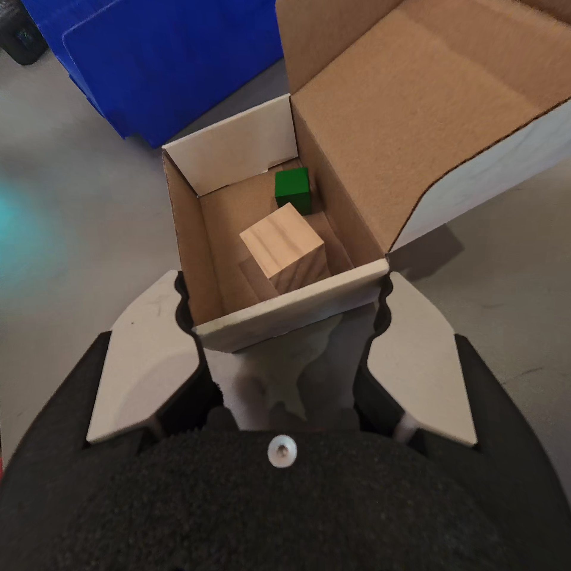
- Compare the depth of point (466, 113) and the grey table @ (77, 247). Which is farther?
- It would be the grey table @ (77, 247).
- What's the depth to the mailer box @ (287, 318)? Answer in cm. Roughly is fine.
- Estimated at 13 cm.
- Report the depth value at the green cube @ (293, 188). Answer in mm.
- Its depth is about 174 mm.
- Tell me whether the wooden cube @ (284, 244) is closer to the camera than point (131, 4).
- yes
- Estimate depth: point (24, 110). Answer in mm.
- Looks like 394 mm.
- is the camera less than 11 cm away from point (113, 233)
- no
